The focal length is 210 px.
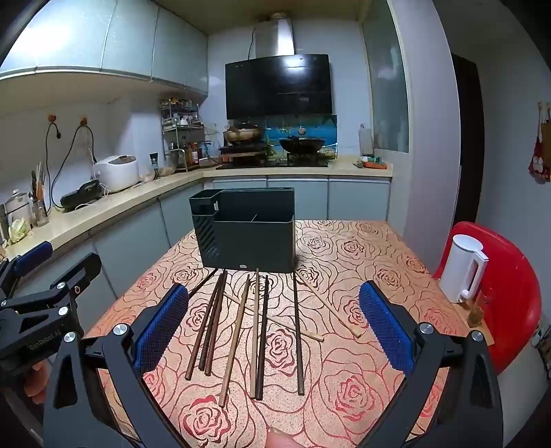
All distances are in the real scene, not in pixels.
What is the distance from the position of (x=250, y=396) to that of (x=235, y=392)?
0.78 inches

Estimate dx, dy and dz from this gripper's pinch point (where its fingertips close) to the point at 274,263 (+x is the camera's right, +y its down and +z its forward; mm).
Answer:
(2, 40, 300)

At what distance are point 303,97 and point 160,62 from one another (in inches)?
42.66

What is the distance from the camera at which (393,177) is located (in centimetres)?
105.2

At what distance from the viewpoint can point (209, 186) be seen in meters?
1.351

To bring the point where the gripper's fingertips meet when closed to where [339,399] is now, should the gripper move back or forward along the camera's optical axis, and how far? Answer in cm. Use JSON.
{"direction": "forward", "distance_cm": 4.6}

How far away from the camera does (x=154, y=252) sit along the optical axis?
91.2cm

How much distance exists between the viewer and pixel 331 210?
4.096 feet

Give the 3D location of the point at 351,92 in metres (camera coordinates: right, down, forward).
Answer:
(0.629, -1.079, 1.388)

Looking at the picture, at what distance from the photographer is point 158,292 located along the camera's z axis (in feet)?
1.230

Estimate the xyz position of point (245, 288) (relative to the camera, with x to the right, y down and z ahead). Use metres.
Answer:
(-0.052, 0.117, 0.385)

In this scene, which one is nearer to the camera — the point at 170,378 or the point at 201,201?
the point at 170,378

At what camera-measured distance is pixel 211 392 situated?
0.191 metres

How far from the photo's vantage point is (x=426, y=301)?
11.74 inches

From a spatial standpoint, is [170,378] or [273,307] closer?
[170,378]

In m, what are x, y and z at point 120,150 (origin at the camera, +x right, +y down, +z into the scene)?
(-1.069, -0.532, 1.129)

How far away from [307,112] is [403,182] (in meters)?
0.921

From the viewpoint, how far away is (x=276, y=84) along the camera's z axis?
1.382 m

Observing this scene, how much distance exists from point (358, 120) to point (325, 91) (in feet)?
1.183

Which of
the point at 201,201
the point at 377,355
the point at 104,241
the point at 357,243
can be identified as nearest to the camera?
the point at 377,355

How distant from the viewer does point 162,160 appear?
140.2cm

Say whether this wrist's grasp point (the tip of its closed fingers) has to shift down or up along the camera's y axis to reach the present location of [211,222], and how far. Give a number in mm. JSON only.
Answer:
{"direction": "up", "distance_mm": 44}

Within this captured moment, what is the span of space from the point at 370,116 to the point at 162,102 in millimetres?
1630

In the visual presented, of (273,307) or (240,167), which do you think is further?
(240,167)

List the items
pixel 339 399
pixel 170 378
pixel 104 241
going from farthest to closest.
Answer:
pixel 104 241, pixel 170 378, pixel 339 399

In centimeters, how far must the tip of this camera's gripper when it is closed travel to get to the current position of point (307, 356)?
18.4
